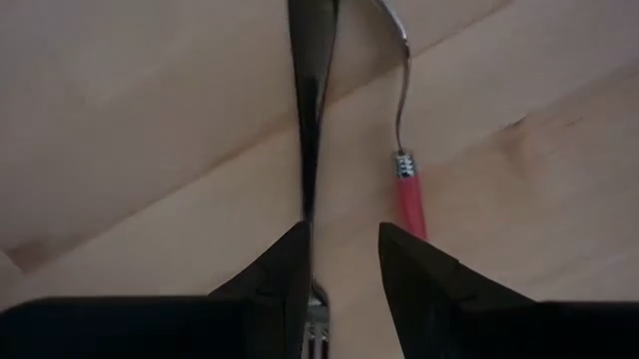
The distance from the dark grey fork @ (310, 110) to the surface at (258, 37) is 3.6 centimeters.
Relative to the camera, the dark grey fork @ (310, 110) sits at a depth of 13.8 centimeters.
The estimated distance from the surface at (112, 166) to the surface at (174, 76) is 4.9 centimeters.
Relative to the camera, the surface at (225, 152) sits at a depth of 14.4 centimeters.
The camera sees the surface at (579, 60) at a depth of 14.5 centimeters.
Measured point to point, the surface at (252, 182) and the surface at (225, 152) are 1.8 centimeters apart.
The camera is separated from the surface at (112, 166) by 14.2 centimeters.
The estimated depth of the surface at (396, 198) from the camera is 15.7 centimeters.
